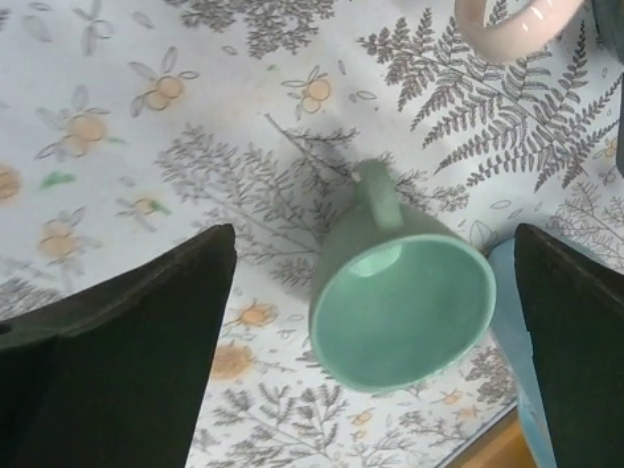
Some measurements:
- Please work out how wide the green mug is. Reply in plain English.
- The green mug is approximately 7.9 centimetres in width.
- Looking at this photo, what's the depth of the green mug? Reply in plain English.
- Along the camera's viewing axis, the green mug is 27.9 centimetres out.
